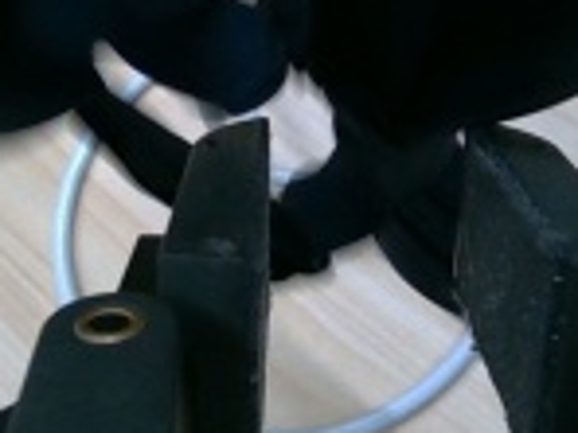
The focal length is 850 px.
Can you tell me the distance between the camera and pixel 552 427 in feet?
0.255

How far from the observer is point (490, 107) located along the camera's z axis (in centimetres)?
9.7

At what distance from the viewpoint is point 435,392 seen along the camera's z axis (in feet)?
0.726

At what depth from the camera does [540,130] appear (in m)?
0.250

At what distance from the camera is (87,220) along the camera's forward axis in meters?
0.256

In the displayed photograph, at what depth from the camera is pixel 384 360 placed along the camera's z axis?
0.228m

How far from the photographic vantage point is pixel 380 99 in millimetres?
99

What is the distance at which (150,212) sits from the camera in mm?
254

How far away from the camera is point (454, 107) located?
9.7cm
